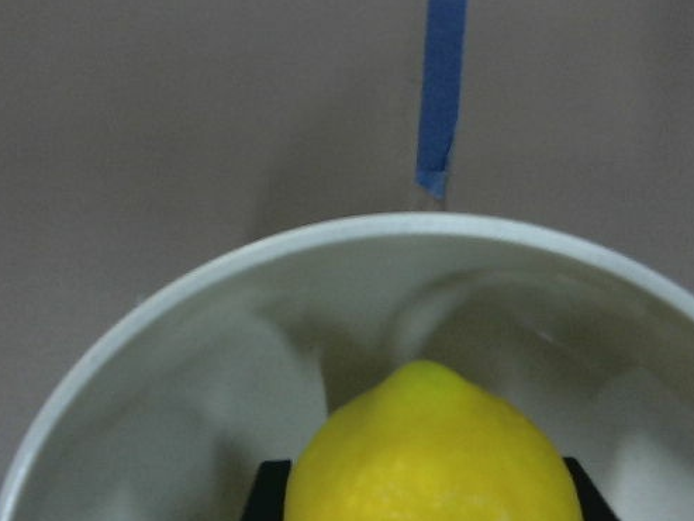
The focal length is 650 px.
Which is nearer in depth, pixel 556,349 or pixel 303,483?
pixel 303,483

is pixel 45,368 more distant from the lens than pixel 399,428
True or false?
true

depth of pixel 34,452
12.2 cm

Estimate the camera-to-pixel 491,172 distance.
17.0 cm

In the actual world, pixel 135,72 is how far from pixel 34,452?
9.8 cm

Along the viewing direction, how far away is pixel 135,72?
17.1 cm

